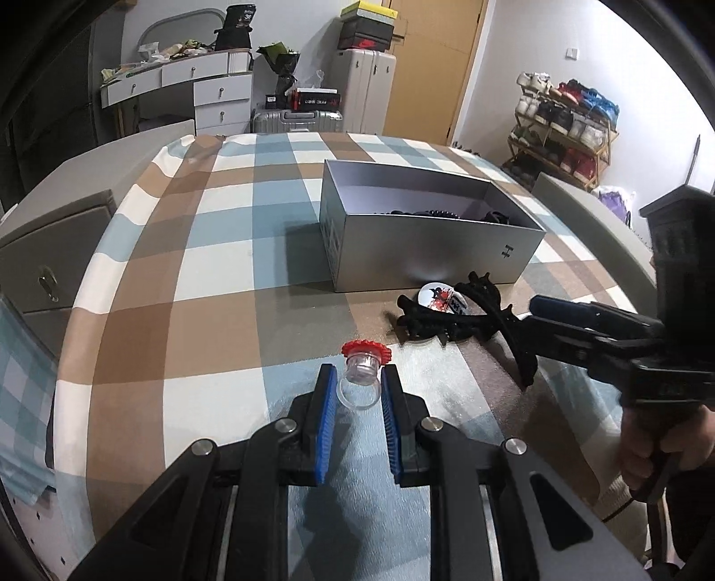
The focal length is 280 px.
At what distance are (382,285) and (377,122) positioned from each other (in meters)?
1.69

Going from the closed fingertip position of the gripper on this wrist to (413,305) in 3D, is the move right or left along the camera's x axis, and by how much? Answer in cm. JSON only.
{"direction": "right", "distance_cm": 3.7}

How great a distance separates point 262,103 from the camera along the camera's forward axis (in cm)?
121.7

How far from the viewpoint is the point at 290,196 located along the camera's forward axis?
0.29 metres

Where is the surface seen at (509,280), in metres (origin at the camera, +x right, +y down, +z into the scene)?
(0.147, -0.024, 0.238)

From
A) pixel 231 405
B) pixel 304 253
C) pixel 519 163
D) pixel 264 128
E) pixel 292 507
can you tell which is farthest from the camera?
pixel 519 163

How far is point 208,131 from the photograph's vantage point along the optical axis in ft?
3.94

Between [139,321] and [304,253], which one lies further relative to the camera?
[304,253]

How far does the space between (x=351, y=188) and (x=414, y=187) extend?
63mm

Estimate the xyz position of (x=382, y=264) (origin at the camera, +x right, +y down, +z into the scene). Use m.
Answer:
(0.016, -0.027, 0.184)

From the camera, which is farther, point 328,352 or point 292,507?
point 328,352

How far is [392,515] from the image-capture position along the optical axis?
0.11 metres

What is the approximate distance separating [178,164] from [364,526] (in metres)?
0.49

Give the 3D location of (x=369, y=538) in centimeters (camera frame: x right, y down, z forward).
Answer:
(0.5, 11.1, 9.6)

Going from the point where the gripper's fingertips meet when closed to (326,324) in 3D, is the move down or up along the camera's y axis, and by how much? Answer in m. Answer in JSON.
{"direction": "up", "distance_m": 0.022}

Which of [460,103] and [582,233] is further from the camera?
[460,103]

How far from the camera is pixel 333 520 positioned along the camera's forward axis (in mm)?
101

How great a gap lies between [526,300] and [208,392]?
0.884 feet

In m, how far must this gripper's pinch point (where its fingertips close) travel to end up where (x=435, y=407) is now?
0.06

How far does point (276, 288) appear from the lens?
0.19 meters

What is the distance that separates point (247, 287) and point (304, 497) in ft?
0.47

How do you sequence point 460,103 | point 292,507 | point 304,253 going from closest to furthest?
point 292,507
point 304,253
point 460,103

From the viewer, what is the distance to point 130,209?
21.5 centimetres

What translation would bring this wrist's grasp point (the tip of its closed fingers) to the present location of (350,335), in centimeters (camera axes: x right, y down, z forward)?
(-0.5, -1.6, 4.5)

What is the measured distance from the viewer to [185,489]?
0.05 meters

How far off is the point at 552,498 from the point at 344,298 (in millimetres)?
172

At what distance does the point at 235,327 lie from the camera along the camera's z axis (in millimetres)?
165
